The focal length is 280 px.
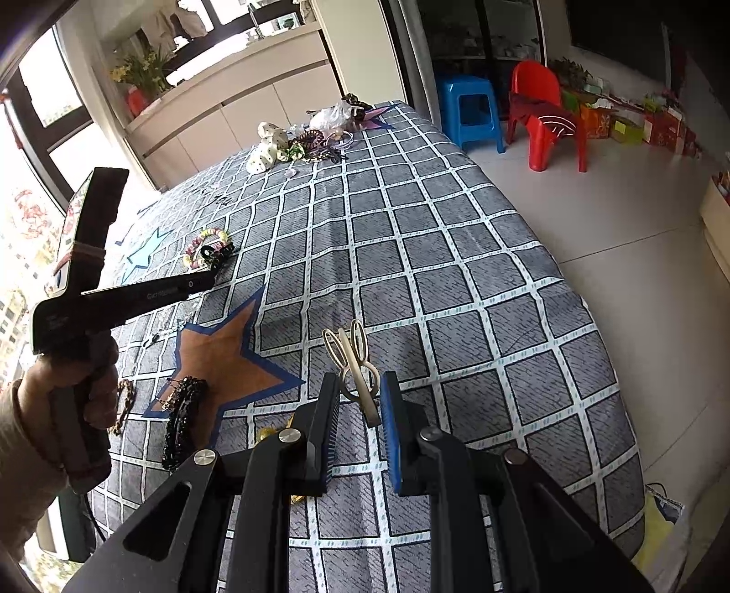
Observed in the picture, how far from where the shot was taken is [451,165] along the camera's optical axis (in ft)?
0.88

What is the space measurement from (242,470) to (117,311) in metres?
0.13

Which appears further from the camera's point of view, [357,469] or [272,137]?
[272,137]

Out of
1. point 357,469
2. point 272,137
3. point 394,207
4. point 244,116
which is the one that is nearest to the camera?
point 357,469

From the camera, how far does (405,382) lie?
0.15 meters

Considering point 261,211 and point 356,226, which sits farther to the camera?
point 261,211

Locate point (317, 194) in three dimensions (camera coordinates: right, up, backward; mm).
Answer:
(-46, 134, -297)

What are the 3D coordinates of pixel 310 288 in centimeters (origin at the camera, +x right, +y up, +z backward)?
(-3.7, 1.8, -21.6)

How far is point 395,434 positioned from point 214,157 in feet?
5.31

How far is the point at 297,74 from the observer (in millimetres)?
936

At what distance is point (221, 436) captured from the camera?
0.16m

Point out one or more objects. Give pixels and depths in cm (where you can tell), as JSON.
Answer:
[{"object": "orange star", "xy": [219, 356], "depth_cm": 20.1}, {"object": "beige hair clip", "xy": [351, 360], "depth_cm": 13.4}, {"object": "blue stool", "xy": [470, 109], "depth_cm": 110.3}, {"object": "black bead bracelet", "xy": [182, 410]}, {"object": "red chair", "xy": [542, 119], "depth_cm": 85.7}]

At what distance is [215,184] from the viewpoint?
1.437 feet

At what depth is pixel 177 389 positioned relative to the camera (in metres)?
0.19

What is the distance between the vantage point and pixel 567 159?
1.09m

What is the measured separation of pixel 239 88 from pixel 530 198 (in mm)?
1444

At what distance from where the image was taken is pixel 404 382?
15.4cm

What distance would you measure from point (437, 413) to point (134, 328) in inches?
13.15
